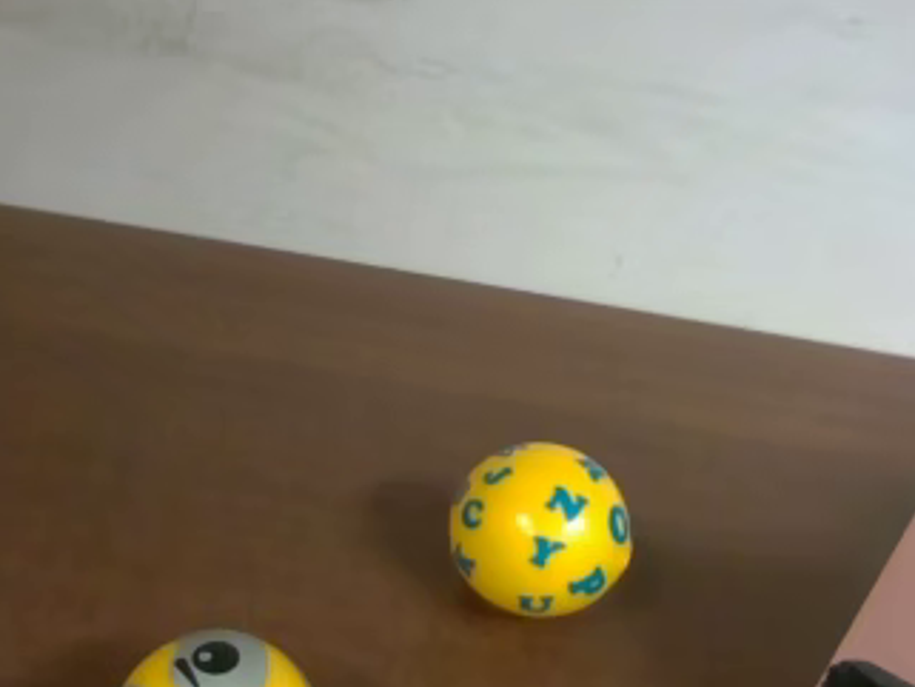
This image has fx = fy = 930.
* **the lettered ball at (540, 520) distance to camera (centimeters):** 31.9
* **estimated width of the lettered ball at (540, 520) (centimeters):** 6.4
